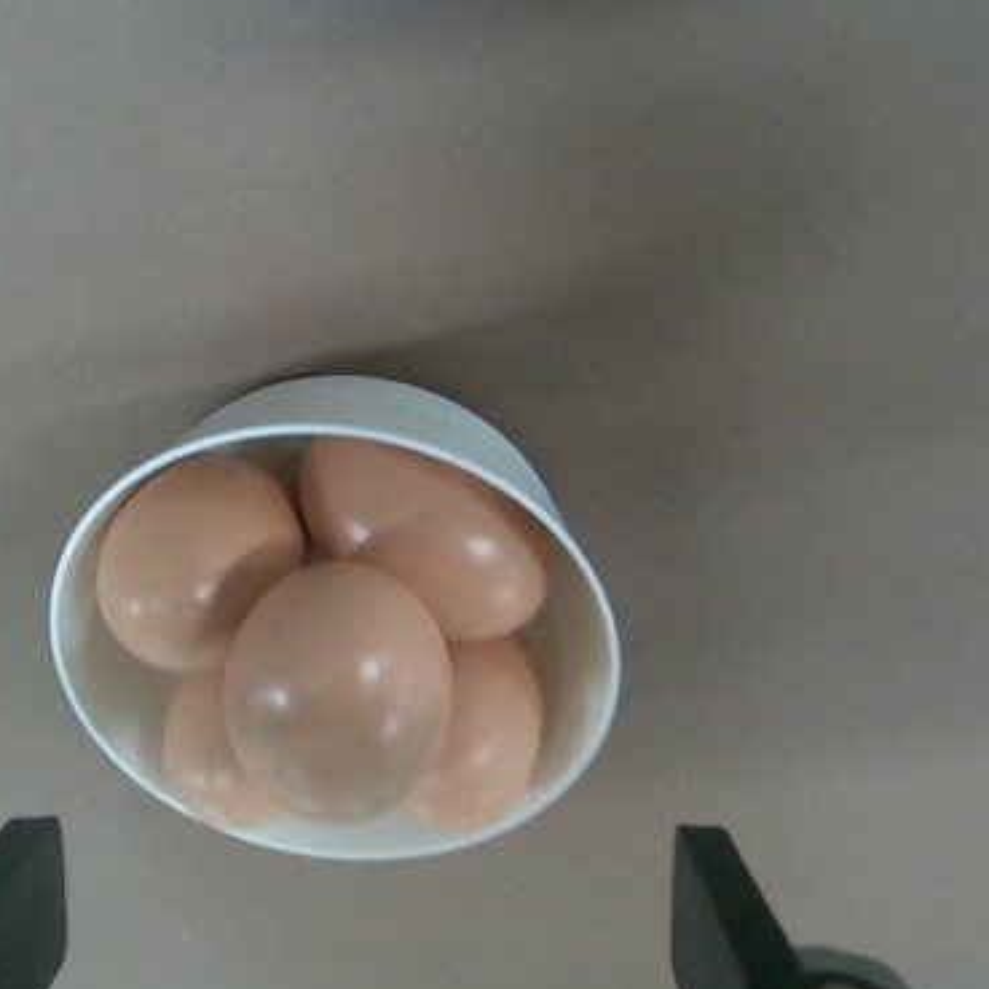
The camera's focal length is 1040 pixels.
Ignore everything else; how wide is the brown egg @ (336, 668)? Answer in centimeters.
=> 4.3 centimeters
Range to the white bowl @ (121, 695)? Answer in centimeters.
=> 23.6 centimeters
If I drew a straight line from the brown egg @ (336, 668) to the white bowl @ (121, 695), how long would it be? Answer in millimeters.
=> 77 millimeters
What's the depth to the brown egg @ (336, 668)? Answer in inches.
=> 7.3 inches
